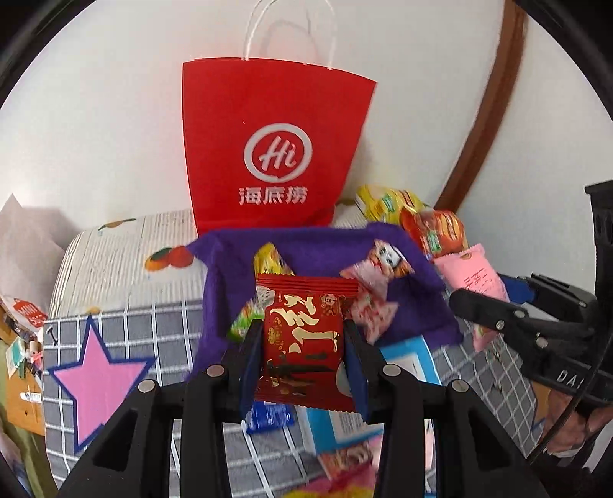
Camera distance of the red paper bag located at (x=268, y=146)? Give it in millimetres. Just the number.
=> 252
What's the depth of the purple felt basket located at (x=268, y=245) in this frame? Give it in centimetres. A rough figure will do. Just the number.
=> 28
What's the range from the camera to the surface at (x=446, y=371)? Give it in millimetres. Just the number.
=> 275
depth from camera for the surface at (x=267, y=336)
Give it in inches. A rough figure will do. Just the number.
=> 4
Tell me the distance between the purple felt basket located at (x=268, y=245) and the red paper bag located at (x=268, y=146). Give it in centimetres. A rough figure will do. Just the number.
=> 12
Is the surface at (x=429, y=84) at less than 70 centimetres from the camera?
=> yes
